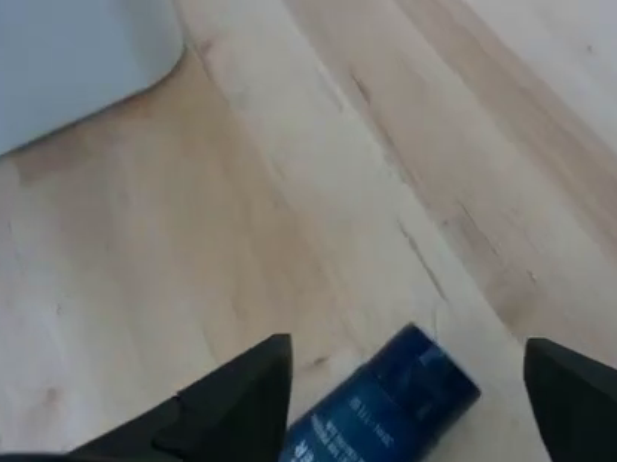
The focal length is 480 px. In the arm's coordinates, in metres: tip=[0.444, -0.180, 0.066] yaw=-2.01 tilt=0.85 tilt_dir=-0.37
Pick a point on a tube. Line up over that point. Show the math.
Tube: at (369, 433)
Spot straight below the gripper: (410, 378)
Error right in the picture ≈ -0.012 m
Error up in the picture ≈ -0.013 m
Picture right, in the arm's axes = (cos(yaw), sin(yaw)) = (cos(-2.01), sin(-2.01)) = (-0.425, -0.905)
Picture up, in the arm's axes = (-sin(yaw), cos(yaw)) = (0.905, -0.425)
Move = error right · picture right + error up · picture up = -0.012 · (-0.425, -0.905) + (-0.013) · (0.905, -0.425) = (-0.007, 0.016) m
Target = tip + move = (0.444, -0.180) + (-0.007, 0.016) = (0.437, -0.164) m
Distance to move = √((-0.007)² + 0.016²) = 0.017 m
Already lined up (within 0.02 m)? 0.017 < 0.02, so yes
